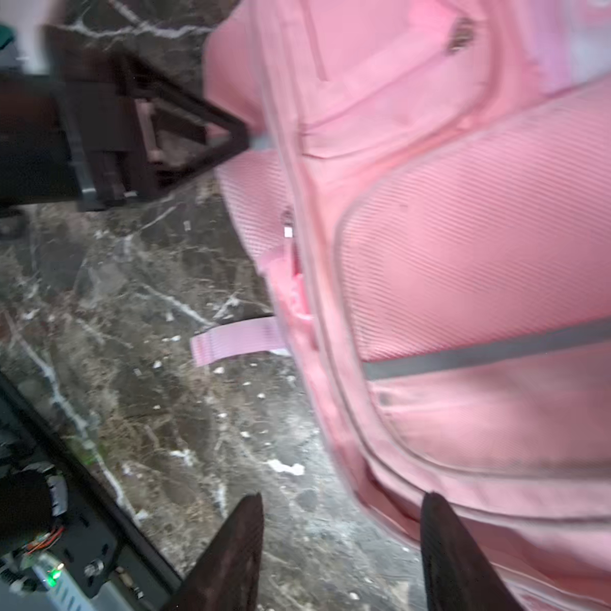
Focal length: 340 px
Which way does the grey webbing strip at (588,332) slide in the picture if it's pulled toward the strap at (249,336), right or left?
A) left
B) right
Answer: A) left
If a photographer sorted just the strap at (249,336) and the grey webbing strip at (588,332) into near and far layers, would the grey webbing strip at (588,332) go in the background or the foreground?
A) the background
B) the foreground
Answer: B) the foreground
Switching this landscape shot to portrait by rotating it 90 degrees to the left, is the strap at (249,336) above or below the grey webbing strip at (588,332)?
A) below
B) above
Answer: A) below
